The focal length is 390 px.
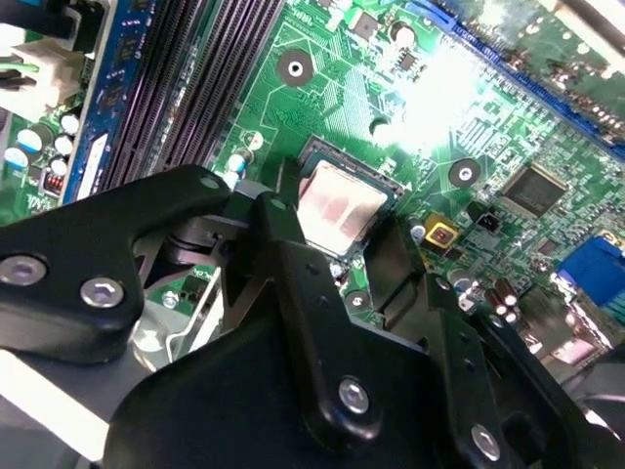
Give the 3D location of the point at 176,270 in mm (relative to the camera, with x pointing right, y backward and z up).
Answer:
(-36, -103, -10)

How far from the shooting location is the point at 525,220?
0.530 feet

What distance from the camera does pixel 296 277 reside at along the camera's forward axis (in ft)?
0.269

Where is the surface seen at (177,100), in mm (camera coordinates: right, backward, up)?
(-47, -133, 46)

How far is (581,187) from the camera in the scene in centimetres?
15.3

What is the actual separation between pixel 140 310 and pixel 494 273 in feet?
0.519

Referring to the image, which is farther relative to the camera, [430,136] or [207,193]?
[430,136]

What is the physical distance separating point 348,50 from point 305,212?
0.060m

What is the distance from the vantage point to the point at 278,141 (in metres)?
0.143

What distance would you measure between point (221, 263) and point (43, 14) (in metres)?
0.077

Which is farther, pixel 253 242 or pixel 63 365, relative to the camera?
pixel 253 242

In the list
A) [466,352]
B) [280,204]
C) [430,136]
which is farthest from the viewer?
[430,136]

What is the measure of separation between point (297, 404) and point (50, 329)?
0.133 ft

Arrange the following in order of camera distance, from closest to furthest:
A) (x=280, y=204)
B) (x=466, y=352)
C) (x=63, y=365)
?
1. (x=63, y=365)
2. (x=466, y=352)
3. (x=280, y=204)

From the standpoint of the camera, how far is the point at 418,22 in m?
0.122

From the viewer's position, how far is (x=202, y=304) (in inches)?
6.55

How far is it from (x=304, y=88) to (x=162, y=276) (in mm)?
78

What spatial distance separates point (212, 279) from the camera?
0.562 feet

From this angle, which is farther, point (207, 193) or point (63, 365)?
point (207, 193)

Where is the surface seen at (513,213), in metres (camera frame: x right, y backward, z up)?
(0.084, -0.160, 0.008)

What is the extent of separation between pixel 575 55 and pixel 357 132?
78mm

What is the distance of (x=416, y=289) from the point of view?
120 mm

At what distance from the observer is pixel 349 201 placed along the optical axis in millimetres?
151
